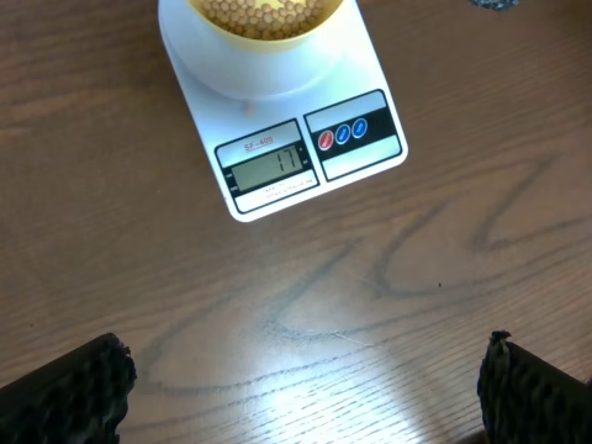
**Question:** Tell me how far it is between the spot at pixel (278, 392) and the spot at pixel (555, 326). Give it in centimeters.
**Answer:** 24.9

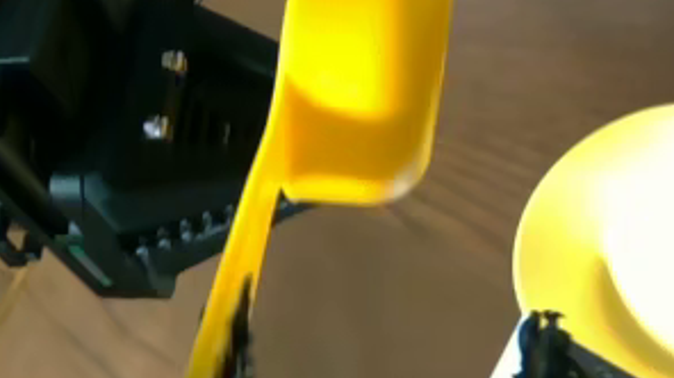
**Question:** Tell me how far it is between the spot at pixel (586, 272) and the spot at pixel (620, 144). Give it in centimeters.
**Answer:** 6.0

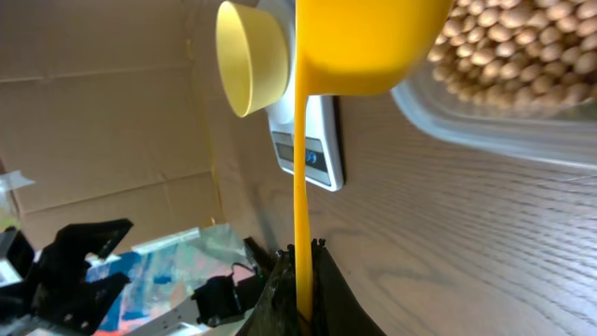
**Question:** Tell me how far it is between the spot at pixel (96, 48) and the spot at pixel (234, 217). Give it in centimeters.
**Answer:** 66.7

